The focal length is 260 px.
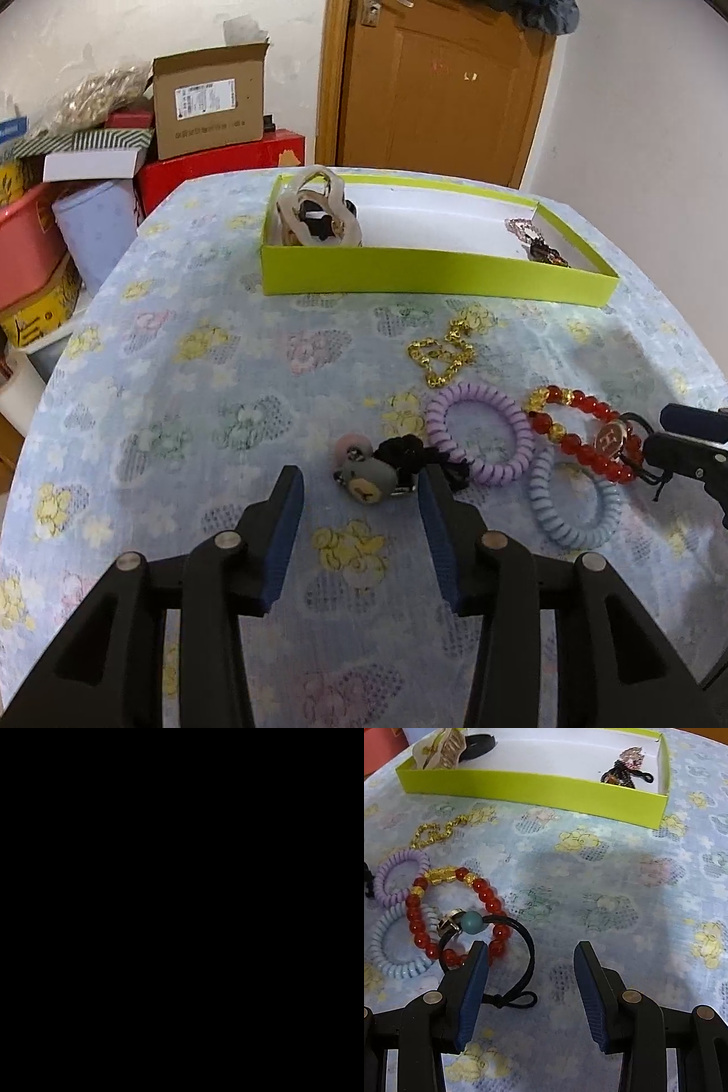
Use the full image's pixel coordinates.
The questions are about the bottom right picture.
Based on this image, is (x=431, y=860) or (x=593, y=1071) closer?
(x=593, y=1071)

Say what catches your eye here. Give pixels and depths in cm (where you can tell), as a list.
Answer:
- green box [532,790]: 19.1 cm
- black cord tie [519,972]

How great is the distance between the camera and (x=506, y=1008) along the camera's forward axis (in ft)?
0.405

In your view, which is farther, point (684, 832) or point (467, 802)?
point (467, 802)

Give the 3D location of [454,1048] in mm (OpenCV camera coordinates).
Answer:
(-26, 42, 65)

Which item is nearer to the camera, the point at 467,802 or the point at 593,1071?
the point at 593,1071

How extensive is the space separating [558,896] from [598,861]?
0.040 meters

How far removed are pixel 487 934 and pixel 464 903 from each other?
28 millimetres

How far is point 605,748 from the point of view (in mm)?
258

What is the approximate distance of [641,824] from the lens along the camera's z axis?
0.599 feet

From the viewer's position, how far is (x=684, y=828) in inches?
7.18

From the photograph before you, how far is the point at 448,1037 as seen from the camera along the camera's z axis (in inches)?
2.54

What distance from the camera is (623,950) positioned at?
0.444 ft

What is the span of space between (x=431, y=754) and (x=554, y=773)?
5.63 inches

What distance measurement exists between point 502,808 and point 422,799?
101mm

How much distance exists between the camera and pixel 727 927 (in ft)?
0.442

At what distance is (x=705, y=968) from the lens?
0.124 metres

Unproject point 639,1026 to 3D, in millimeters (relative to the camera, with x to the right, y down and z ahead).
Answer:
(28, 35, 67)
